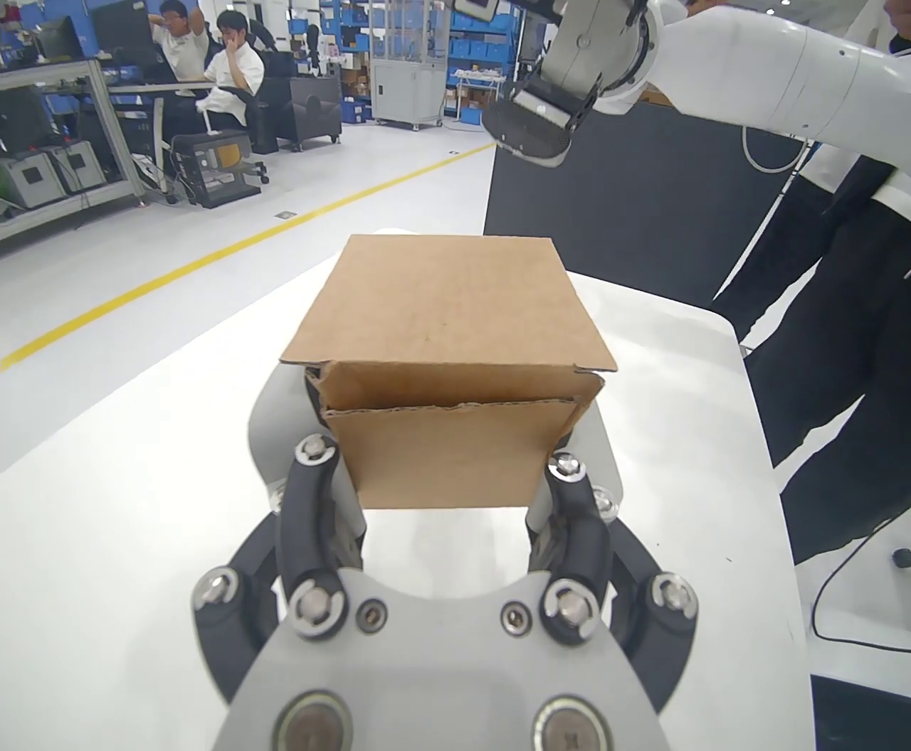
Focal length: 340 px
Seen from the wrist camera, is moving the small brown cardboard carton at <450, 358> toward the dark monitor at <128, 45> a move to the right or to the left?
left
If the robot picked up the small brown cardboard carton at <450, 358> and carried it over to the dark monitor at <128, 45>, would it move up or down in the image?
up
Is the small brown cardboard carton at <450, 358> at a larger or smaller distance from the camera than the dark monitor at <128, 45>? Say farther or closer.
closer
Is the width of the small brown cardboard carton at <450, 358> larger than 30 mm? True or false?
true
